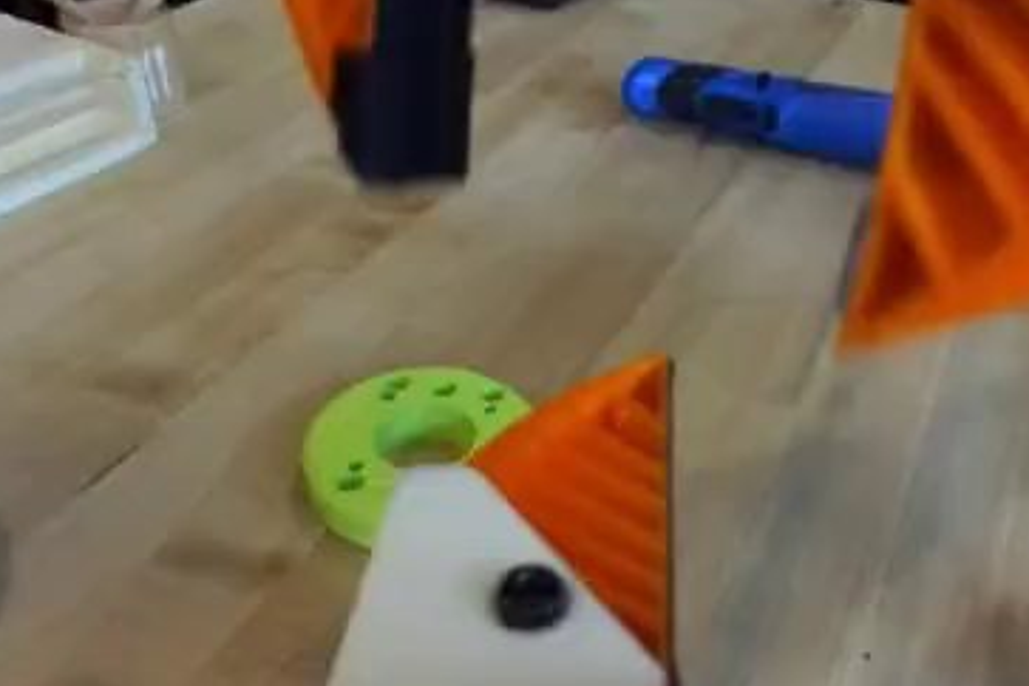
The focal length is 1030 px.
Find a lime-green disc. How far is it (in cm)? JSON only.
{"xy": [418, 415], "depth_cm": 40.6}
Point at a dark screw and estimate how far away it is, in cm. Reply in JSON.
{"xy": [531, 593], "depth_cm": 11.2}
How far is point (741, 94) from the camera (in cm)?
65.6
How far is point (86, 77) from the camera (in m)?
0.579
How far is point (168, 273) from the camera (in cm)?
50.2
